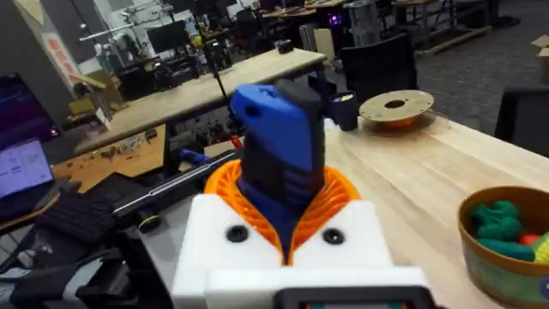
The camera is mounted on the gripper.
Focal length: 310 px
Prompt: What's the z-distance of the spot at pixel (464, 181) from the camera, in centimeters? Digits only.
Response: 63.9

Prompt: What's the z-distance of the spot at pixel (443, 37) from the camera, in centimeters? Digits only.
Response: 417.6

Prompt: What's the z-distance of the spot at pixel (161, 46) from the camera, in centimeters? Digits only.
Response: 402.5

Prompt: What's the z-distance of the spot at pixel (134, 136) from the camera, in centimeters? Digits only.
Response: 210.6

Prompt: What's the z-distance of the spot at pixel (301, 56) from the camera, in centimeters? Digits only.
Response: 240.5

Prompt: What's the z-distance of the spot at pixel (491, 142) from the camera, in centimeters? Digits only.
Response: 73.4

